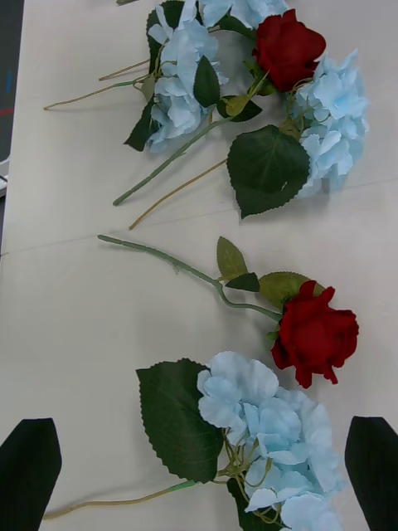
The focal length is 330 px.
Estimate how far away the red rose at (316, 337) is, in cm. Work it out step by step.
Actual size ≈ 8.6 cm
Edge pixels: (301, 384), (333, 288)
Apparent size = √((333 - 301)² + (384 - 288)²) = 101 px
Depth = focal length × actual size / apparent size = 330 × 8.6 / 101 = 28.1 cm
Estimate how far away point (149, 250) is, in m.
0.40
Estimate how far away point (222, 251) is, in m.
0.38
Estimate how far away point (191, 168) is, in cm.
42.0
